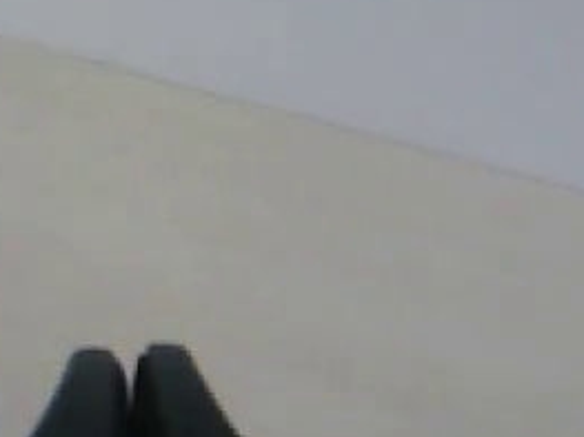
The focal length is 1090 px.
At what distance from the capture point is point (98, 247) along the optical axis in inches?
19.82

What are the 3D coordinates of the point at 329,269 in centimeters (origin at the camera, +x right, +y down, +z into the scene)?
(1.8, 2.4, 54.1)

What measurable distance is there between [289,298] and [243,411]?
8.7 cm

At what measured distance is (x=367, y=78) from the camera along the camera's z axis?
67.5 cm

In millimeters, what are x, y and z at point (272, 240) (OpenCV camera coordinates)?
(-10, 11, 551)

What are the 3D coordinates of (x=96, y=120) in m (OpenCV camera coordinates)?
(-0.110, -0.055, 0.611)

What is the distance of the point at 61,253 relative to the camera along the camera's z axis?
49.2 cm

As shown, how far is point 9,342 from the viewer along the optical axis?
0.429m

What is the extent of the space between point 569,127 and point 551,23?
0.069 metres

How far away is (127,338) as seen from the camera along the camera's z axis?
45.3cm

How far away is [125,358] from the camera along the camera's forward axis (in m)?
0.442

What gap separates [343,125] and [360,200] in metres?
0.090

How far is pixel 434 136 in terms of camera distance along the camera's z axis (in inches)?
27.30

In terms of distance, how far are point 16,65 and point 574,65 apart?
0.328m

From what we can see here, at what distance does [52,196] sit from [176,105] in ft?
0.477

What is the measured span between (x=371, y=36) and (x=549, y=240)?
154 mm

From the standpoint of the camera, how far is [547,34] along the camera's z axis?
651 millimetres

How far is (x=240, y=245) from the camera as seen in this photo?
1.768 feet
